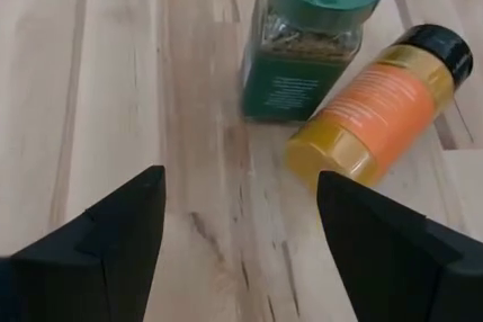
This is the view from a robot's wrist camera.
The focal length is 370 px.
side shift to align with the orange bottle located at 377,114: Right: 2.8 inches.
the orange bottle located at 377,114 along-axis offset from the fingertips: 2.8 inches.
